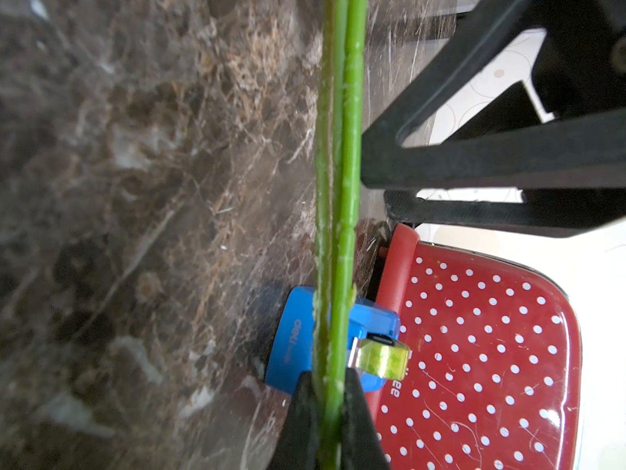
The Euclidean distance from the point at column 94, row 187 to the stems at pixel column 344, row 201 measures 6cm.
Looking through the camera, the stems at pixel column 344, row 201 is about 8cm away.
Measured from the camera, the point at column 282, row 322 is 14cm away.
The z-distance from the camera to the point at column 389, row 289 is 27cm.
